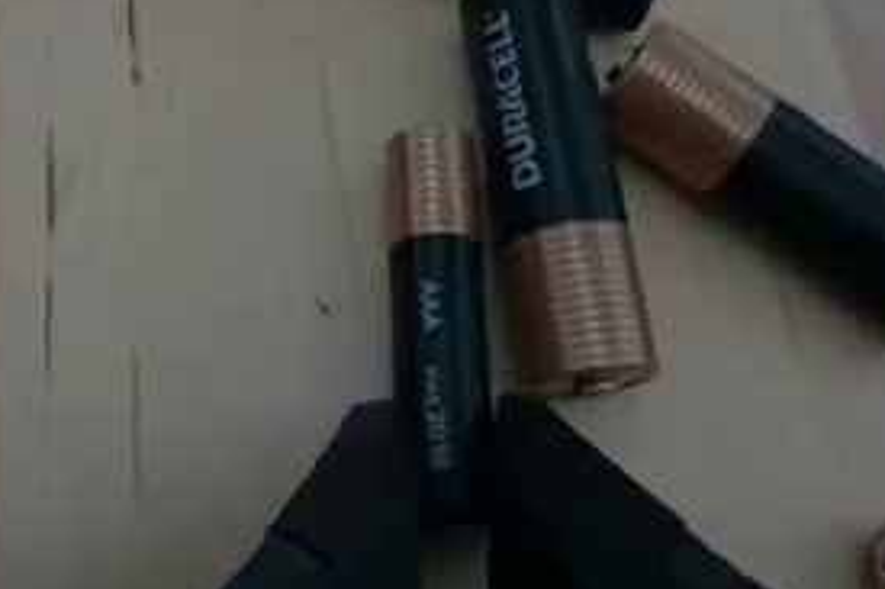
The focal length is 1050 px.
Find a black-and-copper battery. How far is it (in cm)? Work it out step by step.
Position in the image: (706, 123)
Opposite edges: (774, 236), (839, 140)
Apparent span = √((839 - 774)² + (236 - 140)²) = 116 px
True span ≈ 1.2 cm
Distance = focal length × true span / apparent span = 1050 × 1.2 / 116 = 10.9 cm
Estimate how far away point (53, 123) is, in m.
0.116
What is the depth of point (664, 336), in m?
0.116
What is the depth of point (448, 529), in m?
0.101
